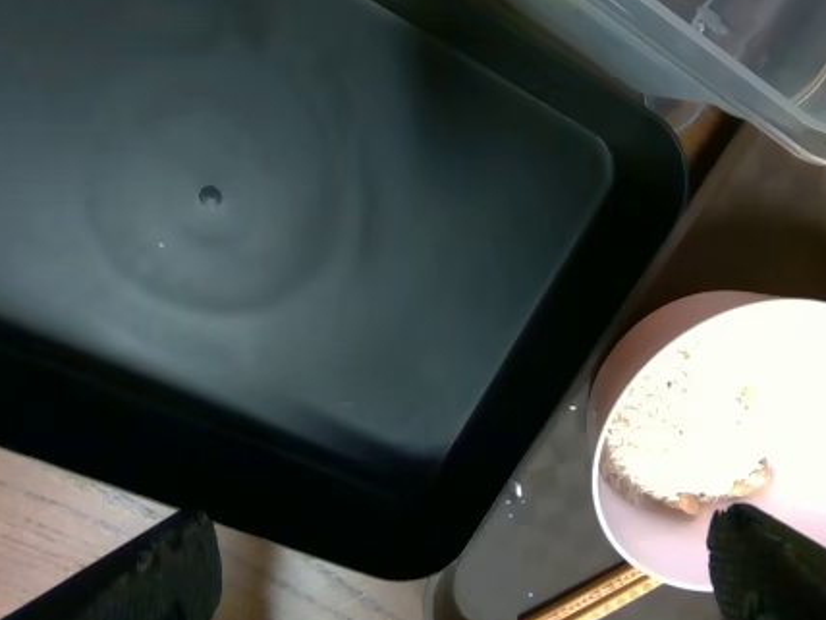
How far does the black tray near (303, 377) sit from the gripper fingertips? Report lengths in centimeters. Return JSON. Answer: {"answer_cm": 16.1}
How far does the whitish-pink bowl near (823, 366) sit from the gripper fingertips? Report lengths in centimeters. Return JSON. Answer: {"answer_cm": 20.3}
